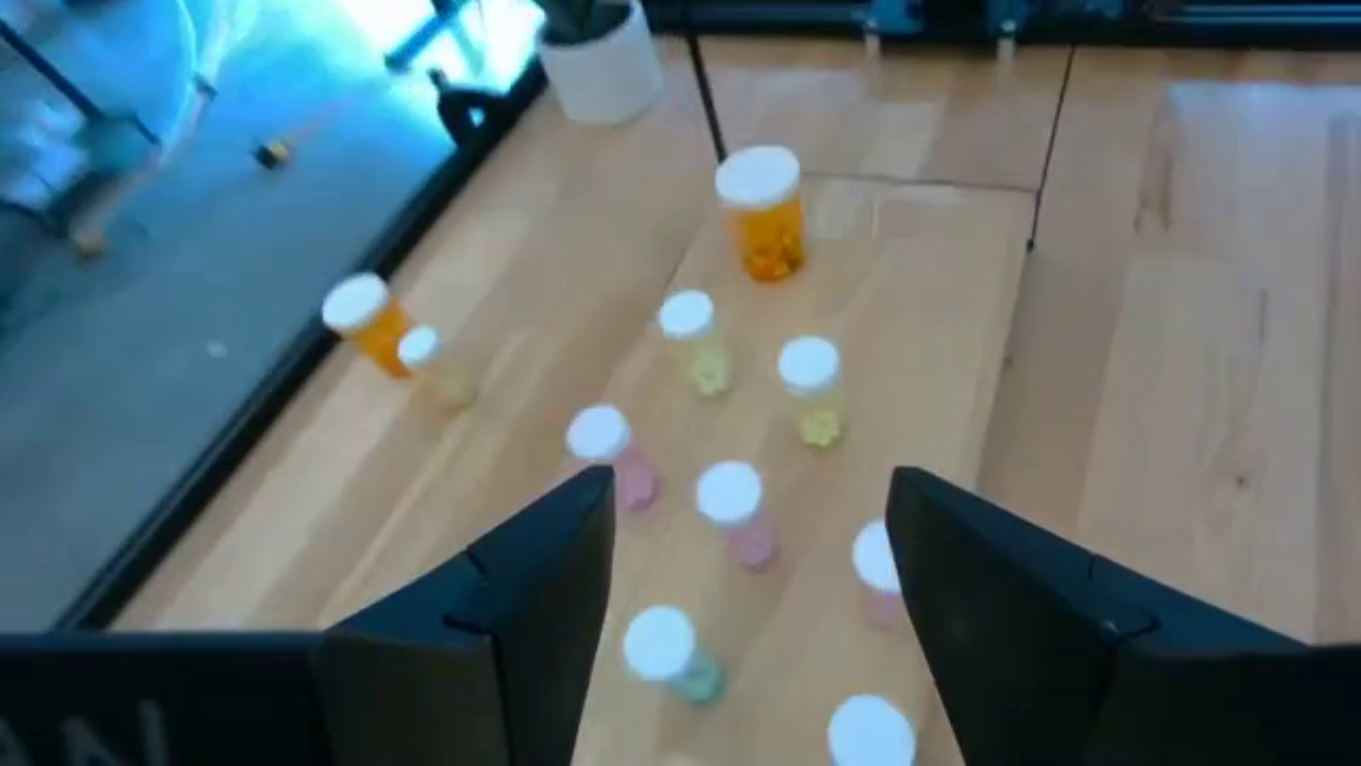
**If the photo is revealed on screen with an upward wipe, which of the white cap at 758,171 or the white-capped greenish medicine bottle at 668,660 shows up first?**
the white-capped greenish medicine bottle

**With y measured upward from the image's bottom edge, which of the white-capped greenish medicine bottle at 668,660 or the pink bottle at 598,433 comes first when sorting by y ascending?**
the white-capped greenish medicine bottle

**Comparing closeness to the camera, which of these claims is accurate: the white-capped greenish medicine bottle at 668,660 is nearer or the white cap at 758,171 is nearer?**
the white-capped greenish medicine bottle is nearer

